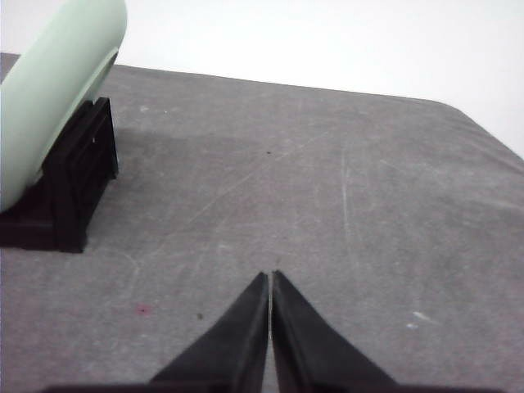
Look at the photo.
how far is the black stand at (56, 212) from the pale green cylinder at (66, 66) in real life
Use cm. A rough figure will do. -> Close to 10 centimeters.
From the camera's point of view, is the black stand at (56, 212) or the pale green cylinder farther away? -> The black stand.
